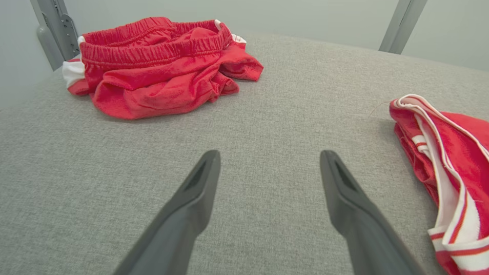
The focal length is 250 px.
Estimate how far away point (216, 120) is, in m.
0.252
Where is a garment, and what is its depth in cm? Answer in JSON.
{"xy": [156, 64], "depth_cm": 24.3}
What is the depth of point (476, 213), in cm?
18.1
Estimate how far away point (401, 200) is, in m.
0.209
